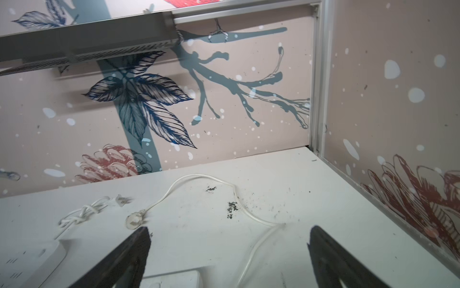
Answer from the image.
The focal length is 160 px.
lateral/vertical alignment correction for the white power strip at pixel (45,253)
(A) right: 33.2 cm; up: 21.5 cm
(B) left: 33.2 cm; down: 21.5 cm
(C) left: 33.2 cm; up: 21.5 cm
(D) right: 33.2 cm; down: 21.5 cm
B

